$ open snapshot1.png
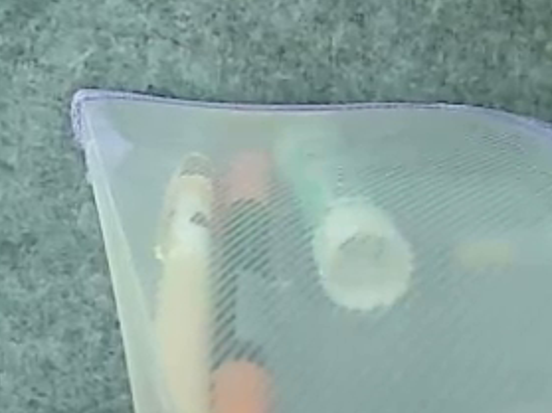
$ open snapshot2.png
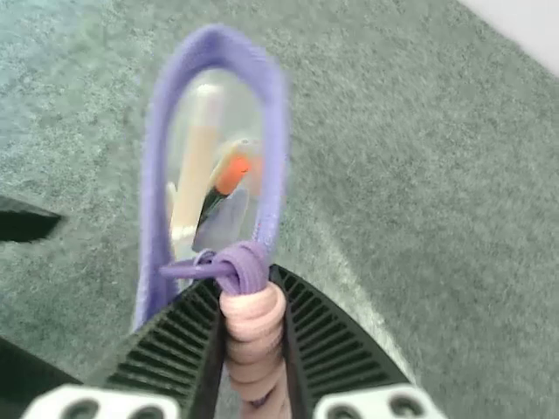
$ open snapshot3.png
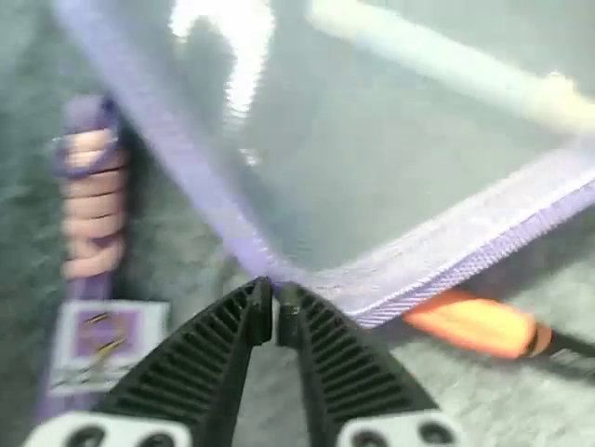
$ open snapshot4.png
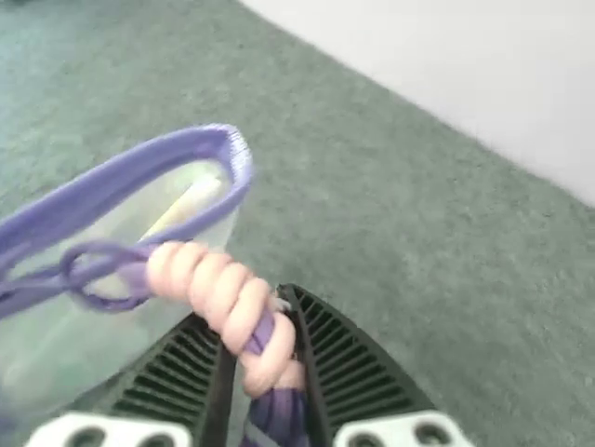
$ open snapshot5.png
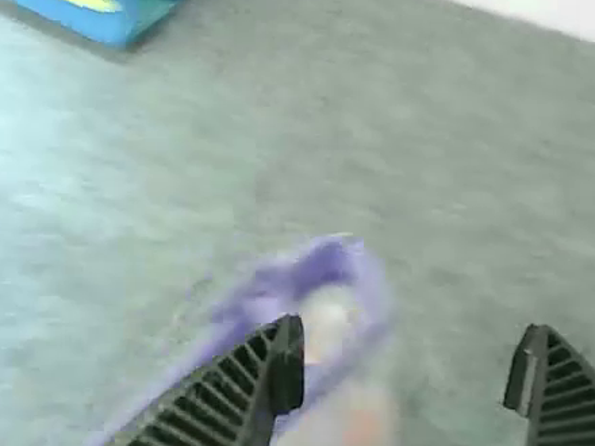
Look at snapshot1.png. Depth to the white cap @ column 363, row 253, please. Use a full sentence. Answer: In camera coordinates, the white cap @ column 363, row 253 has a depth of 22.4 centimeters.
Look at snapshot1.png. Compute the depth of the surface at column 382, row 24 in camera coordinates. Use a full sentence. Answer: Looking through the camera, the surface at column 382, row 24 is about 27.8 centimeters away.
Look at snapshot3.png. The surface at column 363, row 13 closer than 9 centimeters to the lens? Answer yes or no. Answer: no
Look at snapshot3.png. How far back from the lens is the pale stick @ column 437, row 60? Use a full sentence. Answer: The pale stick @ column 437, row 60 lies at roughly 13.1 centimeters from the camera.
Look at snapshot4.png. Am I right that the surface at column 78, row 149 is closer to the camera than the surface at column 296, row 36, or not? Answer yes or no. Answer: yes
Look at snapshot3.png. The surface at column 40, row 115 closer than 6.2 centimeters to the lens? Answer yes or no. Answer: no
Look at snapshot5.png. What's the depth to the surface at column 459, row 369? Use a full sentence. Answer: The distance from the camera to the surface at column 459, row 369 is 33.6 centimeters.
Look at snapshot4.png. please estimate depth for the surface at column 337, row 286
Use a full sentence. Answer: The image puts the surface at column 337, row 286 at a depth of 36.4 centimeters.
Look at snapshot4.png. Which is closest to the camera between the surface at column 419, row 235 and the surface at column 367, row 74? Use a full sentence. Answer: Depth-wise, of the surface at column 419, row 235 and the surface at column 367, row 74, the nearer is the surface at column 419, row 235.
